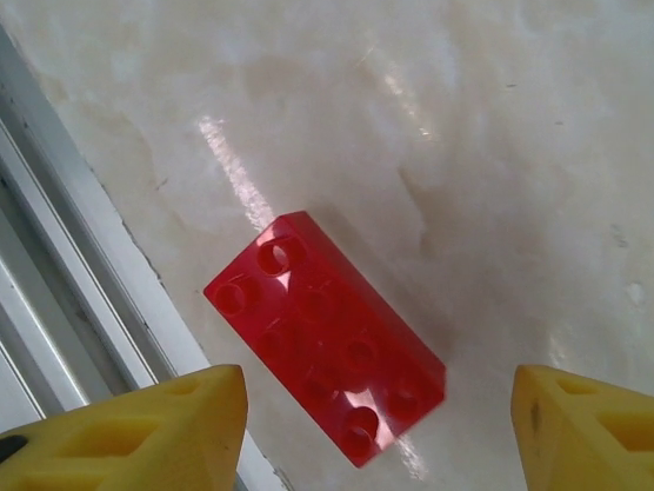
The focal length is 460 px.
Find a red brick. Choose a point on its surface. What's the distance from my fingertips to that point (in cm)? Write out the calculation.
Where the fingertips would meet: pixel (379, 388), depth ≈ 9.3 cm
Red brick: pixel (326, 338), depth ≈ 11.9 cm
Forward = object depth - fingertip depth = 11.9 - 9.3 = 2.6 cm
Right of the fingertips ≈ -1.4 cm
Down from the fingertips ≈ -0.3 cm
Straight-line distance = √(forward² + right² + down²) = √(2.6² + (-1.4)² + (-0.3)²) = 3.0 cm
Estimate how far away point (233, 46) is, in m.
0.138
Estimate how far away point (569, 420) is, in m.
0.068
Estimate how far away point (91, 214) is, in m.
0.151
